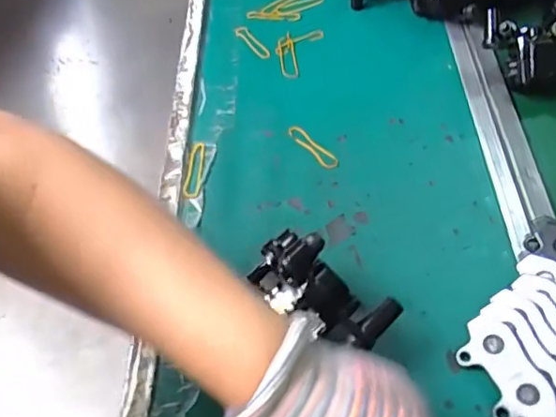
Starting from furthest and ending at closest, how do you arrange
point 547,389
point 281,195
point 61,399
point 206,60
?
1. point 61,399
2. point 206,60
3. point 281,195
4. point 547,389

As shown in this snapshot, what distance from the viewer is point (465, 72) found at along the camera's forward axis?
557 millimetres

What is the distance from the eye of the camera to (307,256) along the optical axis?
34.3 cm

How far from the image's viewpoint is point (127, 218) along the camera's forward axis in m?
0.253

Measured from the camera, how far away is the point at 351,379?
0.256 meters

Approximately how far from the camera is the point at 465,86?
21.34 inches

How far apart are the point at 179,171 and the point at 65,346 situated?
0.843 m

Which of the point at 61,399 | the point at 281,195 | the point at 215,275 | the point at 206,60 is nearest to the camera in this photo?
the point at 215,275

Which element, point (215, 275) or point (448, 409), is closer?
point (215, 275)

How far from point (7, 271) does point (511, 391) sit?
30.8cm

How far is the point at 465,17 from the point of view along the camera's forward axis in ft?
1.932

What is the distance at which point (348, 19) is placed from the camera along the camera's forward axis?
63.4cm

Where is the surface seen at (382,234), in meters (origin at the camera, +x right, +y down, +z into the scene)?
(0.082, 0.021, 0.438)

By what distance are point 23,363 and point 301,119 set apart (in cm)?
95.7

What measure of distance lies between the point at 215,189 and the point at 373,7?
324 millimetres

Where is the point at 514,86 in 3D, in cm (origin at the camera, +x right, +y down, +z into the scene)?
(22.4, -11.6, 53.3)

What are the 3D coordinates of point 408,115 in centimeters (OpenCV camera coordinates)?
(12.5, -8.9, 53.2)

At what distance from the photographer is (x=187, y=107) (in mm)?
526

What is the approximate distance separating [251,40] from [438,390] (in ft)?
1.318

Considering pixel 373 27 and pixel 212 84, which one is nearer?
pixel 212 84

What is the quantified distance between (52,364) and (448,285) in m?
0.995

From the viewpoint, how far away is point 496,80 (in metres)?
0.542

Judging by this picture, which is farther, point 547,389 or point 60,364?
point 60,364
